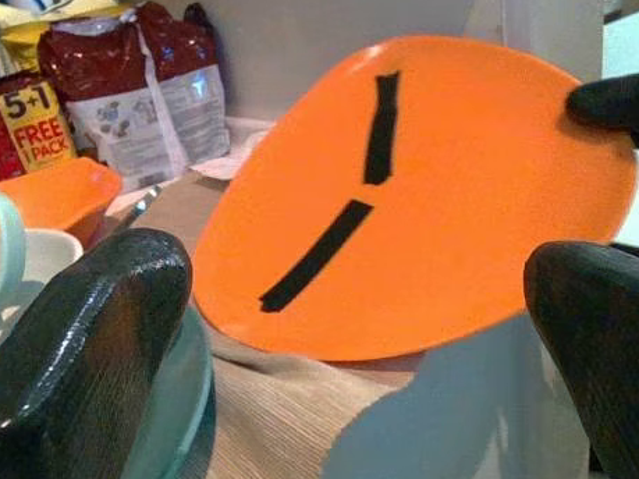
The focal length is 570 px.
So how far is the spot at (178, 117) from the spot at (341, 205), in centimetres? ~32.2 cm
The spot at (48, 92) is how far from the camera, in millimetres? ~521 mm
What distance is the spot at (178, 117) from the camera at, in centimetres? ~58.4 cm
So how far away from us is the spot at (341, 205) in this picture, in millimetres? ~326 mm
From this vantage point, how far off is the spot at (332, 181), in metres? ~0.343 m
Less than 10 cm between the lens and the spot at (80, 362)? Yes
